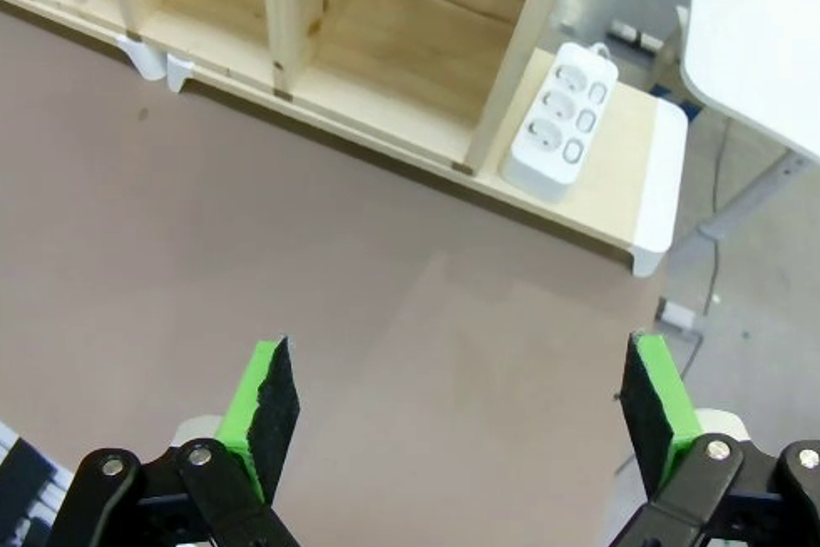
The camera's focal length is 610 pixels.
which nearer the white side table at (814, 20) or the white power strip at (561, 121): The white power strip
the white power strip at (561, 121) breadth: 7 cm
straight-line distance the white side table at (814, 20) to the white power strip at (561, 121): 70 cm
